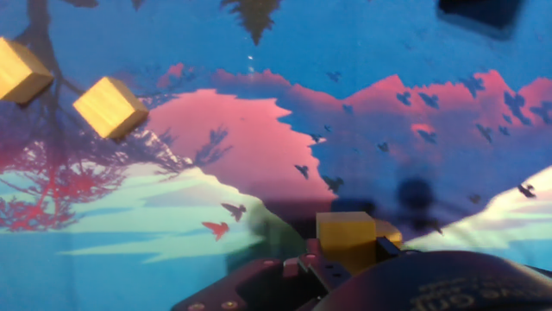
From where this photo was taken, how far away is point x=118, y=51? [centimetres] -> approx. 28.8 centimetres
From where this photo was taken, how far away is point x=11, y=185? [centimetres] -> approx. 29.2 centimetres
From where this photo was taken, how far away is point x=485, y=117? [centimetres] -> approx. 30.1 centimetres
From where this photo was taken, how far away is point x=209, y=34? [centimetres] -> approx. 28.9 centimetres
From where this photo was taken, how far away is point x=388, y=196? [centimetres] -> approx. 30.3 centimetres
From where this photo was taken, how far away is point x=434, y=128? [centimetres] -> approx. 30.0 centimetres
